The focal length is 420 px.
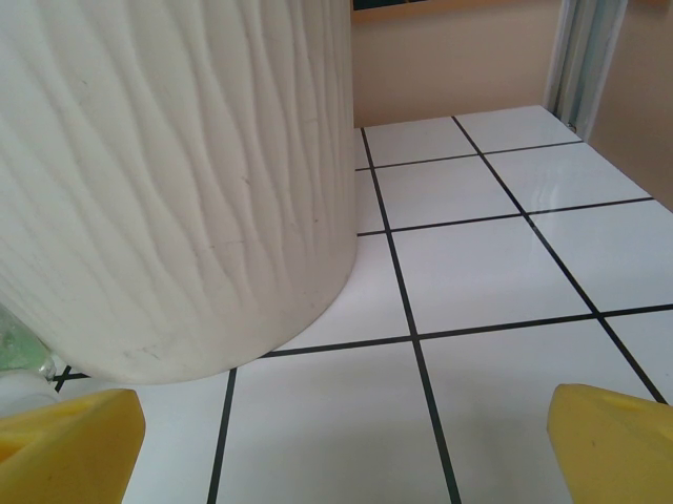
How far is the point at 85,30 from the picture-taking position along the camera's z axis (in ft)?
0.369

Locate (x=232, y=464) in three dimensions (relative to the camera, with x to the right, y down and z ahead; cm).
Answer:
(-4.6, 9.3, 18.4)

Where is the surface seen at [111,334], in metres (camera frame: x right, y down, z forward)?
(-0.105, 0.036, 0.192)

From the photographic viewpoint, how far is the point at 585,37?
39.9 cm

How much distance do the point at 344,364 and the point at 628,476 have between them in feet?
0.515

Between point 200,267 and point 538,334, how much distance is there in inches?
6.87

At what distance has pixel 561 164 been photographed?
351 millimetres

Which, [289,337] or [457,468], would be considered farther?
[289,337]

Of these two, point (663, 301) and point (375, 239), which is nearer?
point (663, 301)

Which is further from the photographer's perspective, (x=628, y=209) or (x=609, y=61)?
(x=609, y=61)

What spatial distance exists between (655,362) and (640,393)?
0.86 inches

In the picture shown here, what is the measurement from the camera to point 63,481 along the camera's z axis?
68 mm

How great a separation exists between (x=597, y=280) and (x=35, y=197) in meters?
0.279

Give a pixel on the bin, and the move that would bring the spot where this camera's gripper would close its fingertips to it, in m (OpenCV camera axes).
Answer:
(158, 179), offset (-0.065, -0.062, 0.052)

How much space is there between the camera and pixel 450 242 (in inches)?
11.29

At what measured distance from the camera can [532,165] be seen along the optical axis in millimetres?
355

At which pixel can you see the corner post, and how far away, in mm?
[590,63], 403 mm

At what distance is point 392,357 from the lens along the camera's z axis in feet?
0.717

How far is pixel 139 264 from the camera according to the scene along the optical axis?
0.165 metres
